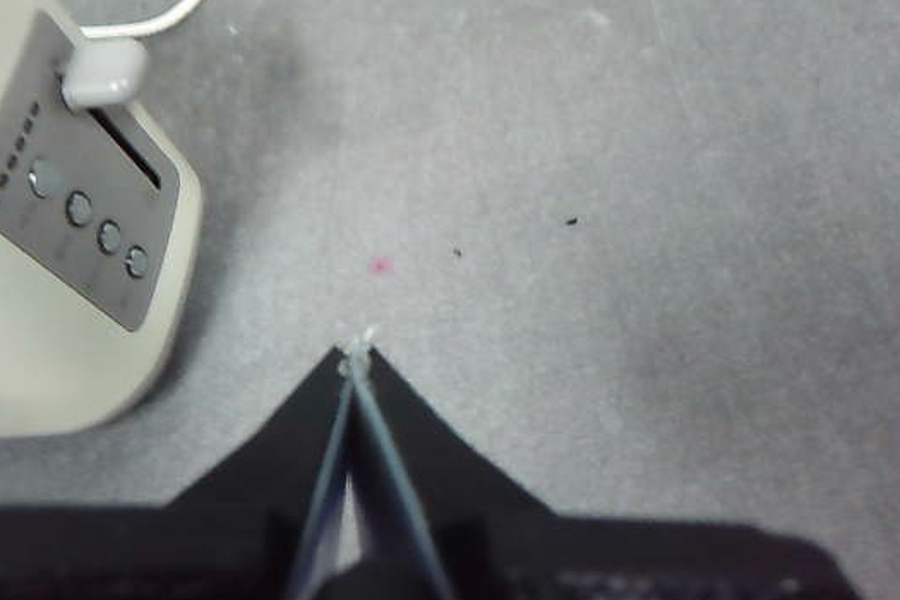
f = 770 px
Relative to the gripper's current aim, how far over and up or down is the grey lever knob? I need it in centimetres. left 9.4 cm, up 1.9 cm
What is the remaining forward travel for the fingers to reach the grey lever knob? I need it in centimetres. approx. 16.4 cm
